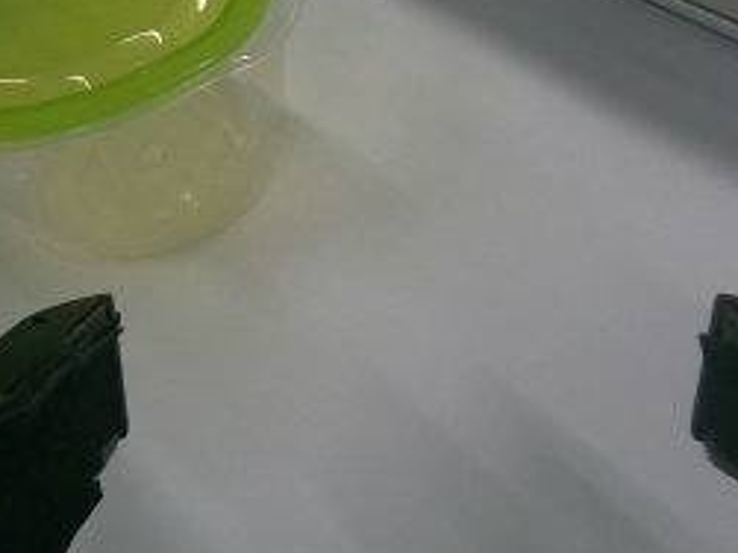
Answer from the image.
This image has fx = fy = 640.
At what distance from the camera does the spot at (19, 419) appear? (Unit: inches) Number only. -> 2.5
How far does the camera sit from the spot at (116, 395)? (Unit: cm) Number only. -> 8.2
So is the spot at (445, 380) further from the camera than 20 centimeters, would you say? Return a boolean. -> false
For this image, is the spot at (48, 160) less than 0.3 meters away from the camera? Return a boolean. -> true
